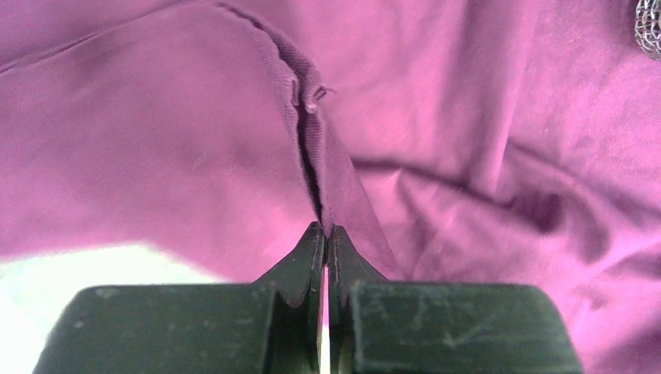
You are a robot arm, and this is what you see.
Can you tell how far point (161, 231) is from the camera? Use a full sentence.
Looking through the camera, point (161, 231) is about 8.6 in away.

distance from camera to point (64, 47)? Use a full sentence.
From where the picture was taken, point (64, 47) is about 6.5 in away.

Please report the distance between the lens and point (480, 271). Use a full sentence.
From the lens, point (480, 271) is about 9.4 in away.

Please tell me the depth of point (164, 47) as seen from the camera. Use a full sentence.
Along the camera's viewing axis, point (164, 47) is 6.6 in out.

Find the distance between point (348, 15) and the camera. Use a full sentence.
Point (348, 15) has a depth from the camera of 6.7 in.

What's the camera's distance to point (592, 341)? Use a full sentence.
Point (592, 341) is at a depth of 12.8 in.

